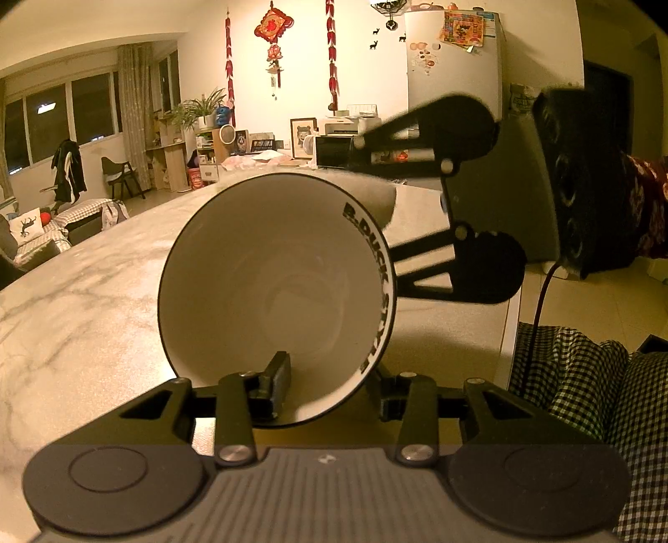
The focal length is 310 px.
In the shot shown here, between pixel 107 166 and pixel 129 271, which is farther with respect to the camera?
pixel 107 166

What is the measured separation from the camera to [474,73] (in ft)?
6.039

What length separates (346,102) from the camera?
8.313 ft

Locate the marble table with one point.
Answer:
(84,292)

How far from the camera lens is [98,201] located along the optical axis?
252.0cm

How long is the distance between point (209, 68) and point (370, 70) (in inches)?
84.49

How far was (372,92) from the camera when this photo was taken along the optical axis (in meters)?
2.382

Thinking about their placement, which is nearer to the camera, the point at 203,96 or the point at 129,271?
the point at 129,271

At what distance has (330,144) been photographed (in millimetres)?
2341

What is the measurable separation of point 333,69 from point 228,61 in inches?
56.69

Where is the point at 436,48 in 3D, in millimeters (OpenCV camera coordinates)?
(894, -2019, 1861)

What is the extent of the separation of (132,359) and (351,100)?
2934mm

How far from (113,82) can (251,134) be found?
8.893 ft

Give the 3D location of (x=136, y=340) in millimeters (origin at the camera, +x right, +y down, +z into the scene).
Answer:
(-228, 56, 317)

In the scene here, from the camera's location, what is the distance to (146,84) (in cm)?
340.3

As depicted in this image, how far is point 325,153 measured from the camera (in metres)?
2.403

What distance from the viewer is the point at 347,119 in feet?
7.825

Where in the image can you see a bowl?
(272,292)

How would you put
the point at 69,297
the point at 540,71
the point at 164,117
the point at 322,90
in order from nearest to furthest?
the point at 69,297, the point at 540,71, the point at 322,90, the point at 164,117
